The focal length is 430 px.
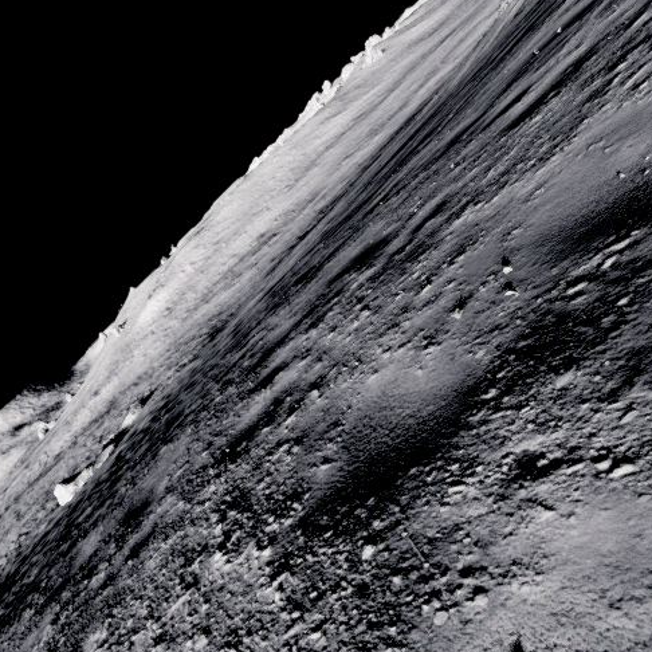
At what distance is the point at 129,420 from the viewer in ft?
97.0

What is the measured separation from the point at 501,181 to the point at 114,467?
14.0 metres

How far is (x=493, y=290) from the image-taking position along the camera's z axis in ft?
7.15

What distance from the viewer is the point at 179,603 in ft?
7.54

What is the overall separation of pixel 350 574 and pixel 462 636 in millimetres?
512

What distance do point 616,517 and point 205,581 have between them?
2.06 metres

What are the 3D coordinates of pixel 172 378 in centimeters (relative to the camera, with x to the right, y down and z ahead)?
(-1090, 378, 2966)

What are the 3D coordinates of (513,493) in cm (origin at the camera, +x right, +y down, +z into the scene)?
(52, 47, 121)

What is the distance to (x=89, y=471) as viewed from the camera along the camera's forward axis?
78.1 feet

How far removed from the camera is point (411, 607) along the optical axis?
1.18 m

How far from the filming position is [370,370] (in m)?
2.61

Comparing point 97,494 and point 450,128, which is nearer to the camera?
point 450,128

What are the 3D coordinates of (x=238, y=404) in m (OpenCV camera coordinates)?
(-1.02, 0.92, 4.88)

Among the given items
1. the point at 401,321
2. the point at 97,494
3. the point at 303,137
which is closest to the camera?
the point at 401,321

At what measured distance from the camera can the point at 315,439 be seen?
2498mm

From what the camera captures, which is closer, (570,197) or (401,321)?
(570,197)

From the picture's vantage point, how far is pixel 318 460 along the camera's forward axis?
7.44 ft

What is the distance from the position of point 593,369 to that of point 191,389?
36.0 feet

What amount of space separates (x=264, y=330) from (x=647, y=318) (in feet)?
22.1

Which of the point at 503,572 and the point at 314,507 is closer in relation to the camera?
the point at 503,572

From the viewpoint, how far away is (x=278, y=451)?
9.25ft

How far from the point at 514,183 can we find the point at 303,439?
2.26 metres

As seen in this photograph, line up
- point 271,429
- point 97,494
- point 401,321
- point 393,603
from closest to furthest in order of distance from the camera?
point 393,603
point 401,321
point 271,429
point 97,494
